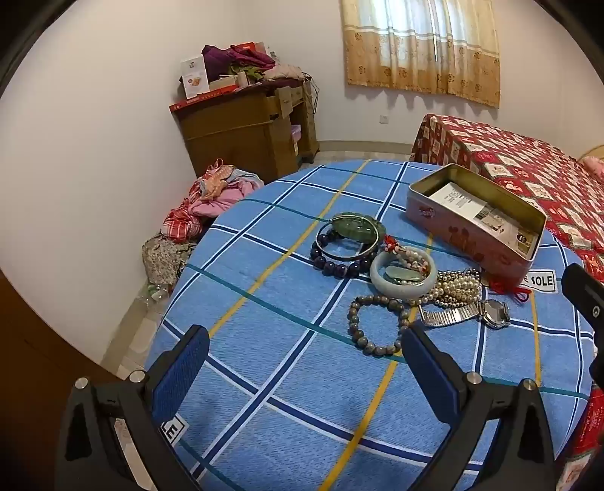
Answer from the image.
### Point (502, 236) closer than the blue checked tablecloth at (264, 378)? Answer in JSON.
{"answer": false}

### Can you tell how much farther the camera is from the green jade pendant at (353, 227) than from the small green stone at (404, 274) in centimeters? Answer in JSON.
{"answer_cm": 3.9}

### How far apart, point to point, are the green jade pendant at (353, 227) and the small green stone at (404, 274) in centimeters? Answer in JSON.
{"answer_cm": 8.2}

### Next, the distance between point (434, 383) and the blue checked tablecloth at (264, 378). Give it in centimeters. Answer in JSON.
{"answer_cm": 13.9}

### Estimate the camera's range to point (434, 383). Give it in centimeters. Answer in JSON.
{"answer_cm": 7.1}

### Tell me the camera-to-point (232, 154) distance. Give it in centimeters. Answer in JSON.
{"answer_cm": 116.8}

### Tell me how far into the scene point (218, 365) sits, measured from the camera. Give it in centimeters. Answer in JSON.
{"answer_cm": 17.9}

